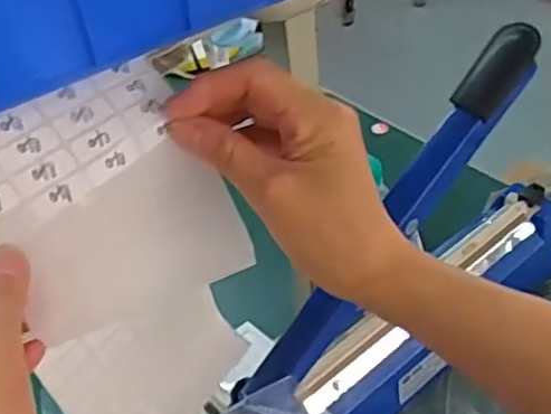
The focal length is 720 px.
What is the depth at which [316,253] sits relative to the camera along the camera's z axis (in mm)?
310

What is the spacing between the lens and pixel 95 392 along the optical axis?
0.37 meters

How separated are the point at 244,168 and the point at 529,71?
284mm

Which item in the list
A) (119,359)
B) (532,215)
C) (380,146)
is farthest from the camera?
(380,146)

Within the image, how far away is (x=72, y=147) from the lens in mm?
308

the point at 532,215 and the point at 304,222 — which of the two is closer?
the point at 304,222

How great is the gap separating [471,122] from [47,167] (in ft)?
1.05

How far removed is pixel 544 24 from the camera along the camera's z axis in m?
1.69

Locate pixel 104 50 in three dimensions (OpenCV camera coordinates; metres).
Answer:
(-0.069, -0.063, 0.298)

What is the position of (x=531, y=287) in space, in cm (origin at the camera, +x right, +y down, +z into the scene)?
(24.6, 7.7, 68.1)

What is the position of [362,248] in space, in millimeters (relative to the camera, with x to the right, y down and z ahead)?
(37, 18, 306)

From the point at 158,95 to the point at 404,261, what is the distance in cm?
13.0

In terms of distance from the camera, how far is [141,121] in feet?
1.04

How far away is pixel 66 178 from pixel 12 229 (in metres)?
0.03

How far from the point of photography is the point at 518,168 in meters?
1.04

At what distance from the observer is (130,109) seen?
31.7 centimetres

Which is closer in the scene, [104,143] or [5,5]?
[5,5]

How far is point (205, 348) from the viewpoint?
418mm

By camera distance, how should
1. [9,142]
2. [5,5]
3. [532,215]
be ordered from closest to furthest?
[5,5] → [9,142] → [532,215]

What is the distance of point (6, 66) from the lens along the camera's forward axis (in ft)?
0.93

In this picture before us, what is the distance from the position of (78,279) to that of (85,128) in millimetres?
71

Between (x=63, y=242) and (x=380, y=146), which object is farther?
(x=380, y=146)

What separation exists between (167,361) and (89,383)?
0.142 ft
